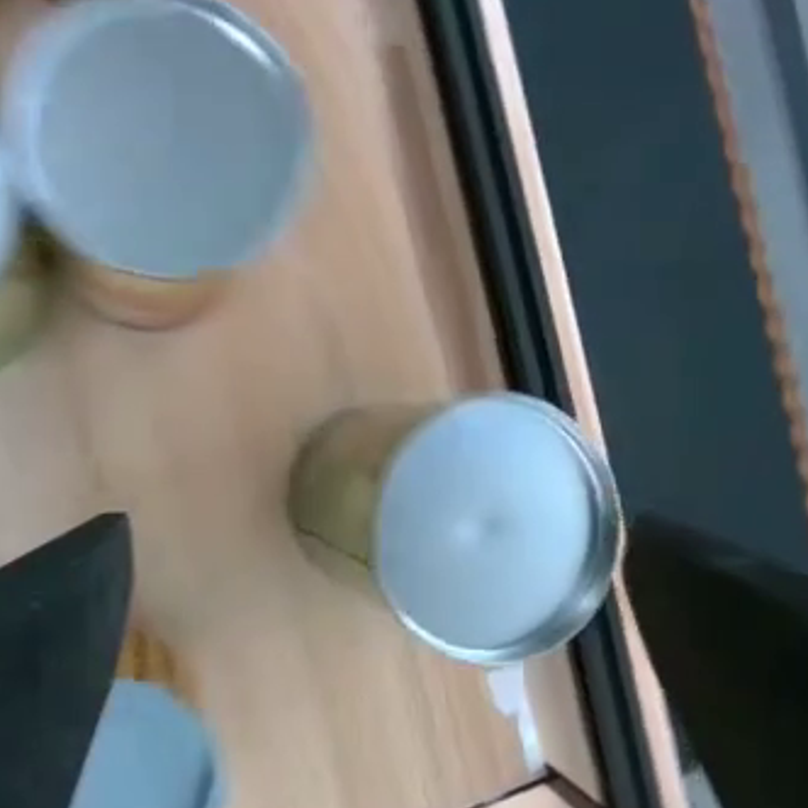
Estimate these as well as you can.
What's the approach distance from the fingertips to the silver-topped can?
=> Roughly 8.2 centimetres.
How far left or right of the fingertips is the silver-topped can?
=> 3.1 centimetres to the right.
